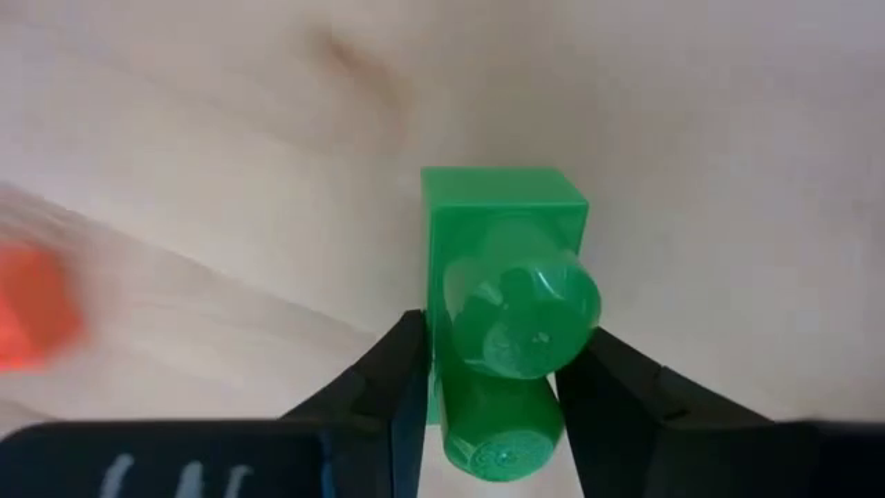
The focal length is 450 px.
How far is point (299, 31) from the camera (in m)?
0.101
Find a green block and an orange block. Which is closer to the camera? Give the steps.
Green block: pixel (512, 288), depth ≈ 6.9 cm
Orange block: pixel (42, 324), depth ≈ 13.2 cm
Compare the depths: 6.9 < 13.2
Closer to the camera: green block
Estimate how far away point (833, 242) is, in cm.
11.3
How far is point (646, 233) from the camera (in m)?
0.116
